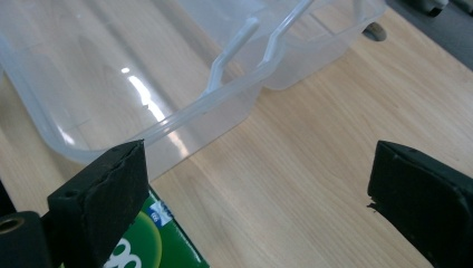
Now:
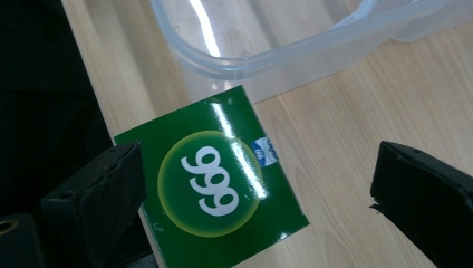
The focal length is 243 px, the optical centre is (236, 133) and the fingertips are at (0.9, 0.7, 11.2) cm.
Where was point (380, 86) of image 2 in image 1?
[276, 126]
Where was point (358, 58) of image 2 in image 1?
[252, 109]
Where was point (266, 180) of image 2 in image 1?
[163, 239]
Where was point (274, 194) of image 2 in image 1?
[171, 250]
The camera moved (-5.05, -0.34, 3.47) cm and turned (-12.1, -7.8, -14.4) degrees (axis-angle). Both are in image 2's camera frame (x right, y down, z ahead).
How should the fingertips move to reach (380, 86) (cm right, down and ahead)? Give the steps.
In image 1: (276, 126)
Lens distortion: small
Corrected for the turn = (276, 126) rotated by (12.1, 7.8, 14.4) degrees = (319, 88)
Shift in x = 319 - 380 = -61 px
Pixels from centre = 319 - 236 = 83 px
Depth = (focal length * move right - pixels from centre * move ahead) / shift = (243 * (-5.05) - 83 * 3.47) / (-61) = (-1227.15 - 288.01) / (-61) = -1515.16 / (-61) = 24.8 cm
Right of the camera ≈ 14.9 cm
Down from the camera ≈ -4.9 cm
Offset = (right, down, depth) - fingertips = (14.9, -4.9, 24.8) - (0.9, 0.7, 11.2) = (14.0, -5.6, 13.6) cm
Is that point where the fingertips would close? no
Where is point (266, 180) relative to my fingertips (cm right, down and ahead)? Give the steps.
In image 1: (163, 239)
Lens distortion: small
Corrected for the turn = (163, 239) rotated by (12.1, 7.8, 14.4) degrees = (185, 165)
Shift in x = 185 - 266 = -81 px
Pixels from centre = 185 - 236 = -51 px
Depth = (focal length * move right - pixels from centre * move ahead) / shift = (243 * (-5.05) - (-51) * 3.47) / (-81) = (-1227.15 - (-176.97)) / (-81) = -1050.18 / (-81) = 13.0 cm
Right of the camera = (x - centre x) * depth / focal length = (266 - 236) * 13.0 / 243 = 1.6 cm
Down from the camera = (y - centre y) * depth / focal length = (180 - 133) * 13.0 / 243 = 2.5 cm
Offset = (right, down, depth) - fingertips = (1.6, 2.5, 13.0) - (0.9, 0.7, 11.2) = (0.7, 1.8, 1.8) cm
Is that point where the fingertips would close? no
